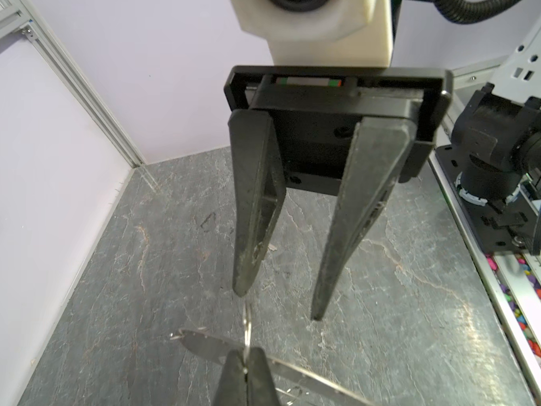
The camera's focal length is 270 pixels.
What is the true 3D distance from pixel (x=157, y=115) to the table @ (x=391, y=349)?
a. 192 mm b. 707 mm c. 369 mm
b
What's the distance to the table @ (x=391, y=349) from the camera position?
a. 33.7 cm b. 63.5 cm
a
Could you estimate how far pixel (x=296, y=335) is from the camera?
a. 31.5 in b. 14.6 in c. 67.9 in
b
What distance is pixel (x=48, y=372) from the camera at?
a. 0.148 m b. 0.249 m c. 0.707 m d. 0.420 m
d
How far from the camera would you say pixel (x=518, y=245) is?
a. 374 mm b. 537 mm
a
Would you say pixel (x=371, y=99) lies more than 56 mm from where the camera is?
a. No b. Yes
b
